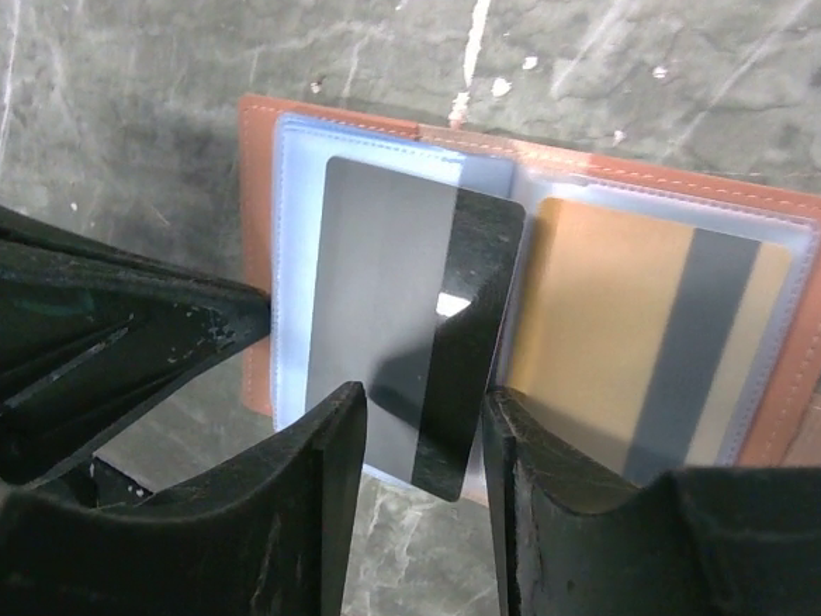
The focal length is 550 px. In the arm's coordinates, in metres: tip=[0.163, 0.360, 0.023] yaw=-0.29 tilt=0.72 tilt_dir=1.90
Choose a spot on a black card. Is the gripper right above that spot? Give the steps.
Black card: pixel (392, 291)
Going straight down, the gripper lands at: (433, 391)
Error right in the picture ≈ -0.011 m
Error up in the picture ≈ 0.027 m
Picture right, in the arm's axes = (cos(yaw), sin(yaw)) = (cos(-0.29), sin(-0.29)) = (0.958, -0.286)
Picture up, in the arm's axes = (-sin(yaw), cos(yaw)) = (0.286, 0.958)
Move = error right · picture right + error up · picture up = -0.011 · (0.958, -0.286) + 0.027 · (0.286, 0.958) = (-0.003, 0.029) m
Target = tip + move = (0.163, 0.360) + (-0.003, 0.029) = (0.160, 0.389) m
Length of the move = √((-0.003)² + 0.029²) = 0.029 m
Lined up (within 0.02 m)? 0.029 ≥ 0.02, so no
